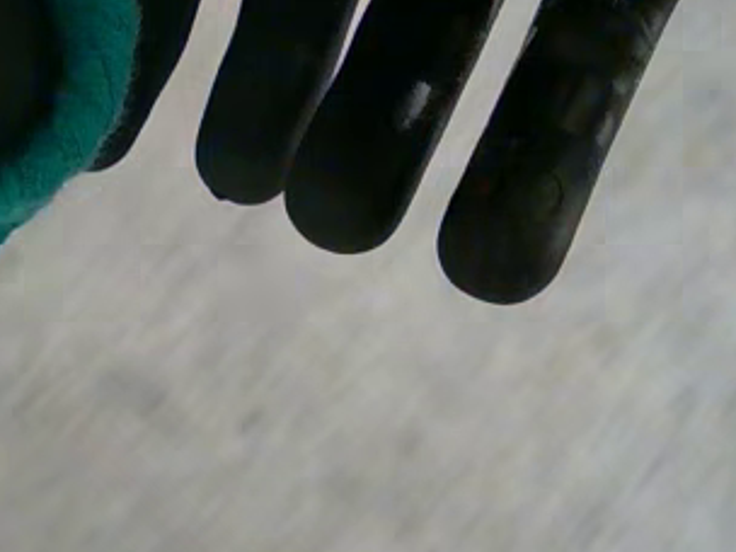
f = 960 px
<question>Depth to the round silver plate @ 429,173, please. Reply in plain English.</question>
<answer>I don't see the round silver plate anywhere in the frame.</answer>
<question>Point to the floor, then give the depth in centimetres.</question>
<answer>461,550, 62cm</answer>
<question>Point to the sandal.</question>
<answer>The camera can't see the sandal from here.</answer>
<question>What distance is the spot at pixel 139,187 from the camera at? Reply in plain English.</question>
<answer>About 61cm from the camera.</answer>
